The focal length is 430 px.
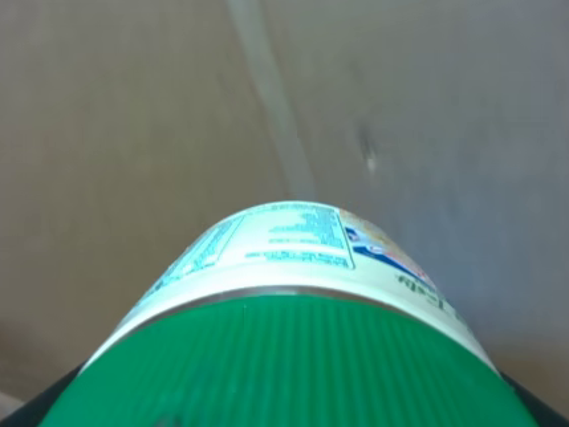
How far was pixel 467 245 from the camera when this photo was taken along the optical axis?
185mm

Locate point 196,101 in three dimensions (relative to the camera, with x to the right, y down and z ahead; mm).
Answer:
(-45, -57, 220)

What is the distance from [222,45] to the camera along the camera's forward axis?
20.0cm

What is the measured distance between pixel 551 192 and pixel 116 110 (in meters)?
0.22

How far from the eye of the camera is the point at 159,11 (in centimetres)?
20.8

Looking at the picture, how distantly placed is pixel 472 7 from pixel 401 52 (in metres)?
0.03

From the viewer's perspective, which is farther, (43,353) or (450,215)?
(43,353)

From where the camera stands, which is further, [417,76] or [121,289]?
[121,289]

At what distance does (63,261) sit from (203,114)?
202mm

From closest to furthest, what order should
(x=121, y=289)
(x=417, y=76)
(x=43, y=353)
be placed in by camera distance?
(x=417, y=76) < (x=121, y=289) < (x=43, y=353)

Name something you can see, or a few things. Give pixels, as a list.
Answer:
- green ribbed lid [284, 366]
- printed label [277, 240]

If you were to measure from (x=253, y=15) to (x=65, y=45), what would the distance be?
0.419 feet

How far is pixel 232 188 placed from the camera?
0.23 m

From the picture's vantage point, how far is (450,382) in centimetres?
6.0

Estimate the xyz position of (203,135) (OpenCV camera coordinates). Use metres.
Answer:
(-0.042, -0.041, 0.226)

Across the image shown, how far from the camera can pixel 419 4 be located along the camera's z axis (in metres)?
0.16

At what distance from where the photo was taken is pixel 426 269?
19.9 centimetres

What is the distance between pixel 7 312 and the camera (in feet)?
1.42
